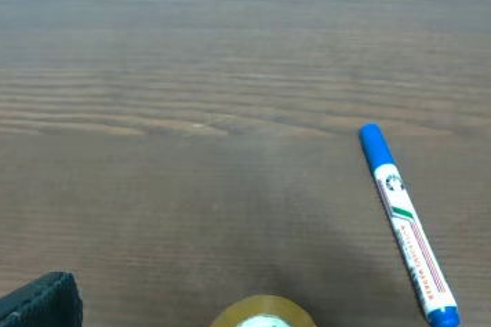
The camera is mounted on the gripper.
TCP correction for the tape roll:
left by 0.9 cm, then down by 9.8 cm
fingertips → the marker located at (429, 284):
15.9 cm
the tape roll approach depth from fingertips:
8.7 cm
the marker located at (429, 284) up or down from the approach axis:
down
